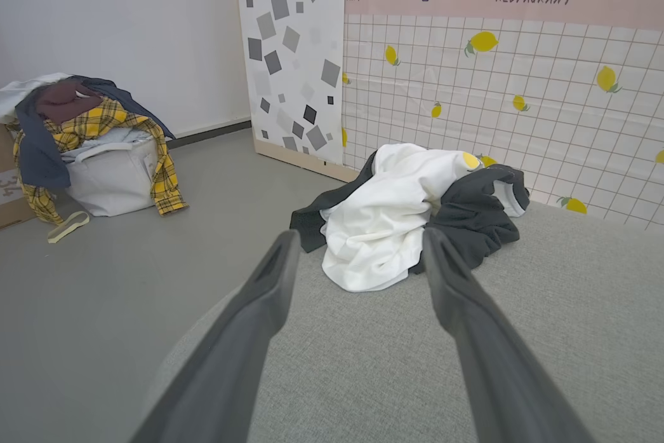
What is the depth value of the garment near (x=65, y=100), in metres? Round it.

Roughly 0.90 m

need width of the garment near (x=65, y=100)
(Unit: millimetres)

Roughly 152 mm

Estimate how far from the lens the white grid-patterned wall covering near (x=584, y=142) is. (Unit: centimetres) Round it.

Roughly 78 cm

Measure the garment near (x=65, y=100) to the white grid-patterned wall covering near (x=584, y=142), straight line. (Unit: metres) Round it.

Roughly 1.46 m

